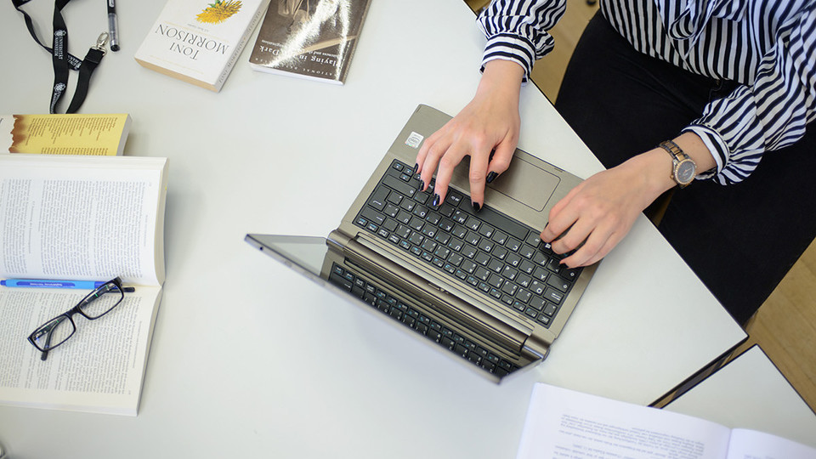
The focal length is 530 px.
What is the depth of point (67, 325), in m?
0.725
